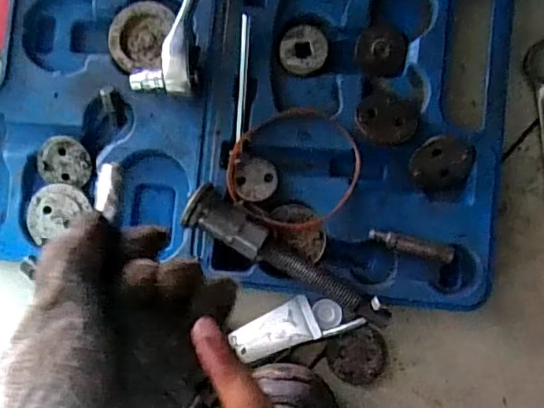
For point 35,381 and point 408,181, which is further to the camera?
point 408,181

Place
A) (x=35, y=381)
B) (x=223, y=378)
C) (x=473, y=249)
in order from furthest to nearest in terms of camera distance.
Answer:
(x=473, y=249), (x=223, y=378), (x=35, y=381)

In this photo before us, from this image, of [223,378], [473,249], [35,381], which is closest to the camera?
[35,381]

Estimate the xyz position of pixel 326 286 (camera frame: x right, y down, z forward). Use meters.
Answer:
(0.035, 0.054, 0.369)

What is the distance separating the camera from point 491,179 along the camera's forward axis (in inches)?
14.66

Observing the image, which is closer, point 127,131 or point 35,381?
point 35,381

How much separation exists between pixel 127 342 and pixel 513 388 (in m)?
0.270

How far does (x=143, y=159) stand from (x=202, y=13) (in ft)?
0.367

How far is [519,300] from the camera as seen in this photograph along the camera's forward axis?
0.393m

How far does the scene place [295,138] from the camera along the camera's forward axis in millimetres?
387

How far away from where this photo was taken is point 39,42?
1.376 feet

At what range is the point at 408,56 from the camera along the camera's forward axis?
1.275 feet

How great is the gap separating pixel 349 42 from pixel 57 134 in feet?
0.721

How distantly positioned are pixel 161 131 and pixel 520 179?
10.04 inches

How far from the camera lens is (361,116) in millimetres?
373

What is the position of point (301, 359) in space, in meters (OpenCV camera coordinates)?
(0.021, 0.113, 0.410)

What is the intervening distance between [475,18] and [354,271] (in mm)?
193

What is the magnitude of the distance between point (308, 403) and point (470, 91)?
9.47 inches

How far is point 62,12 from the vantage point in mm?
417

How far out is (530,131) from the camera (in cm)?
39.6

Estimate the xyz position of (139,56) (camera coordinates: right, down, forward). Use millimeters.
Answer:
(-96, -107, 410)

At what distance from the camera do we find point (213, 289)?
0.262m
